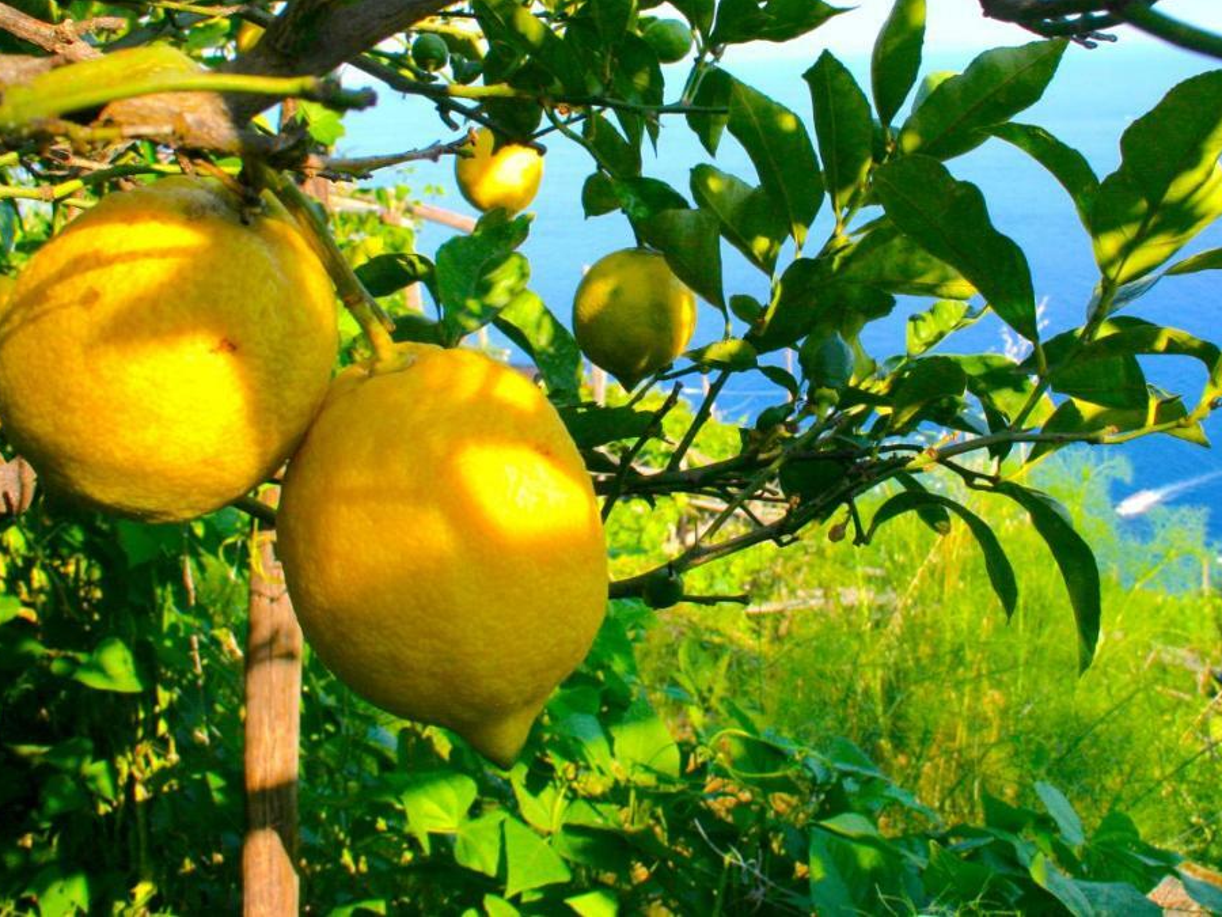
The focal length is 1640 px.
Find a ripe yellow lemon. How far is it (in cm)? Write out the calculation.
Position in the image: (444, 544)
Edge pixels: (397, 348), (500, 762)
Size in the image = sqrt((500 - 397)^2 + (762 - 348)^2) = 427 px
Actual size ≈ 11.6 cm
Depth = focal length * actual size / size in the image = 1640 * 11.6 / 427 = 44.6 cm
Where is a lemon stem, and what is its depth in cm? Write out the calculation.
Position in the image: (338, 268)
Edge pixels: (277, 173), (394, 357)
Size in the image = sqrt((394 - 277)^2 + (357 - 173)^2) = 218 px
Actual size ≈ 6.0 cm
Depth = focal length * actual size / size in the image = 1640 * 6.0 / 218 = 45.1 cm
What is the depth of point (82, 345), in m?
0.42
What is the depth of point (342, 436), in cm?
44.9
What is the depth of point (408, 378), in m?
0.46
